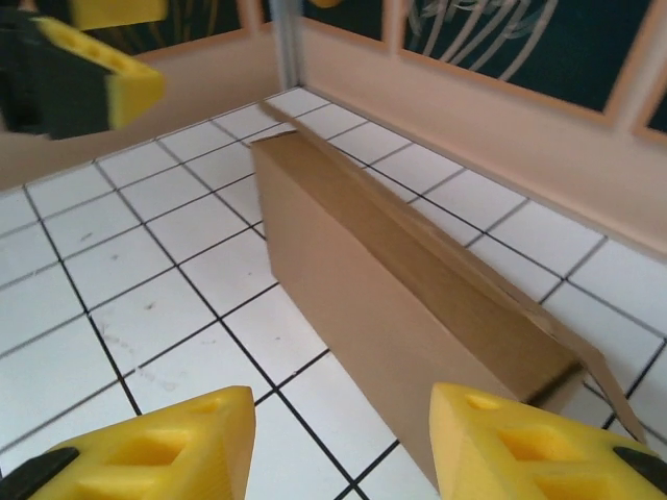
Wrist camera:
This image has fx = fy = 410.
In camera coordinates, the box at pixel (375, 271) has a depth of 241 millimetres.
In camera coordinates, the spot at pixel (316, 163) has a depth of 311 millimetres.
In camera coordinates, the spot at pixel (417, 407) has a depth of 263 millimetres.
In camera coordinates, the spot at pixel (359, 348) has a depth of 313 millimetres.
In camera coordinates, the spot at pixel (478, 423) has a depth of 70 millimetres.
